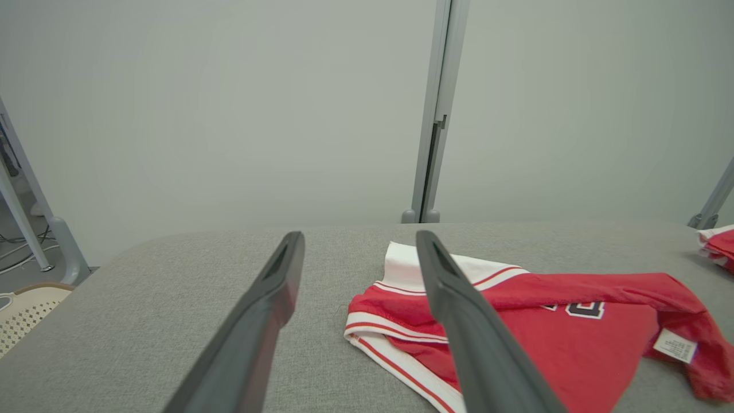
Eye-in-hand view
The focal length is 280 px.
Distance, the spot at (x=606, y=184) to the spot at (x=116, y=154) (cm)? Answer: 135.7 centimeters
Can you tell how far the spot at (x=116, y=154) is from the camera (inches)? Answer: 26.1 inches
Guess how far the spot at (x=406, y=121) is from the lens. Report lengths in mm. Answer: 706 millimeters
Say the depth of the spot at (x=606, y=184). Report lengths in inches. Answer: 33.3 inches
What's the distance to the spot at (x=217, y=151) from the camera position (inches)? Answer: 27.1 inches
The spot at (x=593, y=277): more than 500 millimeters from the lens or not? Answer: nope
